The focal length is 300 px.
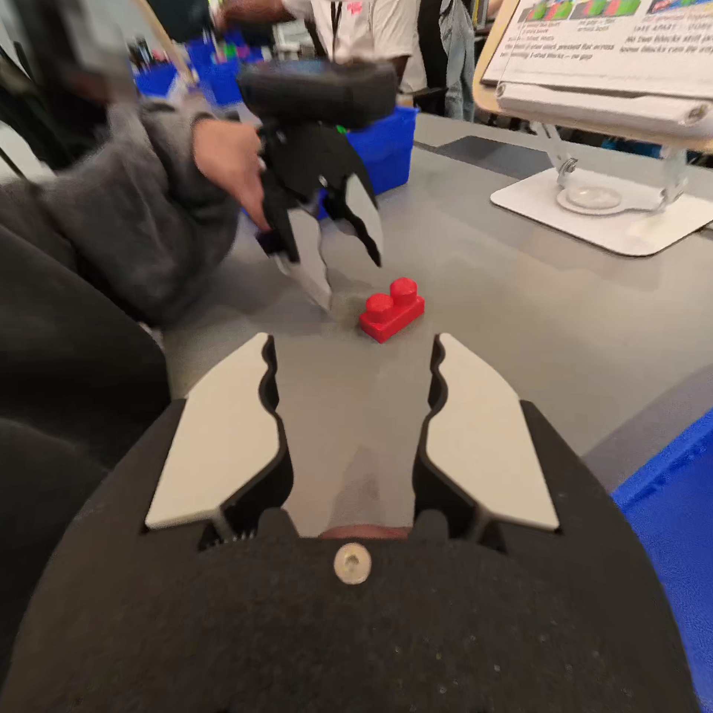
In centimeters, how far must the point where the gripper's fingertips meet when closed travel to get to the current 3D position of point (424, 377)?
13.8

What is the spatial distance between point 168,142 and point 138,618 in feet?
1.096

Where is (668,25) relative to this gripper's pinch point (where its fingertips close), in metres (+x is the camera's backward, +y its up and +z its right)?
(-0.101, 0.260, 0.255)

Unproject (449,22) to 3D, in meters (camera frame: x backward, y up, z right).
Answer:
(-1.128, 1.259, 0.349)

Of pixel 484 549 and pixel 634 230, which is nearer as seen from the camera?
pixel 484 549

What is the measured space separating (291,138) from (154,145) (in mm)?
132

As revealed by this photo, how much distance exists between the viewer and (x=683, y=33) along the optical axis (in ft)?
0.780

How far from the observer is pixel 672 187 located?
1.094ft

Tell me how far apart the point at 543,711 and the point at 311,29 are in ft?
6.338

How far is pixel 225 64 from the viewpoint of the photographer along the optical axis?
4.200 ft

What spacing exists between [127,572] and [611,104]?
424 millimetres

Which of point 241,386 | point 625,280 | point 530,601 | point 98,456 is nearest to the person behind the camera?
point 530,601

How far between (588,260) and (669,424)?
20.4 centimetres

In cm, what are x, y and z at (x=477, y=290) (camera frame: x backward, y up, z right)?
(-32.8, 7.2, 13.3)

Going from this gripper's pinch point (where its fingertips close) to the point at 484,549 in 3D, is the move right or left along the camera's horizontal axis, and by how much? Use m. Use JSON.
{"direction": "right", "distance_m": 0.022}

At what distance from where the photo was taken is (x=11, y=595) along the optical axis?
0.487 ft

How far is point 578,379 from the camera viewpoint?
243mm

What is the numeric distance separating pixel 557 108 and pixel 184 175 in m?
0.368

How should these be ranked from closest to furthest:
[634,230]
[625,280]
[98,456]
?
[98,456] → [625,280] → [634,230]

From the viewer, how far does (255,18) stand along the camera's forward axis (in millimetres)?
1456

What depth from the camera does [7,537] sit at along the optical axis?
0.152 m

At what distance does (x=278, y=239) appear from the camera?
25.6 cm

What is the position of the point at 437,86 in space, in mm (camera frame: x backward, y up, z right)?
(-1232, 1113, 334)

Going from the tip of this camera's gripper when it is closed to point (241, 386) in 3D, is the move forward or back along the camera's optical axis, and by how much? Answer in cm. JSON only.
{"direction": "back", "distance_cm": 5.1}

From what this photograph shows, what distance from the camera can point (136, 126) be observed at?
24.7 cm

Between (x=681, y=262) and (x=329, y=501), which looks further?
(x=681, y=262)

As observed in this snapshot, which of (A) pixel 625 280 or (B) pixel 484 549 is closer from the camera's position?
(B) pixel 484 549
